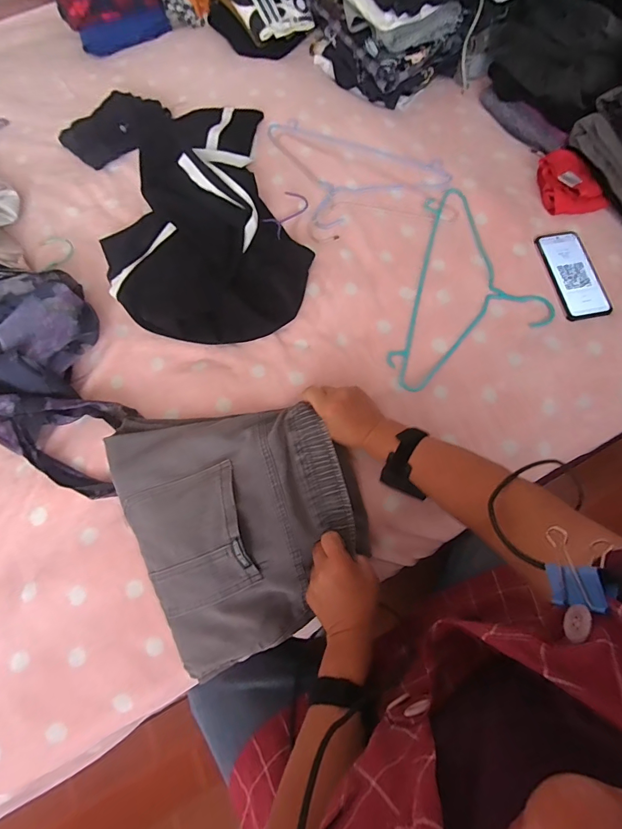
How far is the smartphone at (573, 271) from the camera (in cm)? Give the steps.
Opposite edges: (555, 233), (592, 318)
Actual size parallel to the image plane ≈ 15.5 cm
Size in the image = √((592 - 555)² + (318 - 233)²) = 93 px
Focal length ≈ 400 px
Depth = focal length · actual size / size in the image = 400 · 15.5 / 93 = 66.7 cm
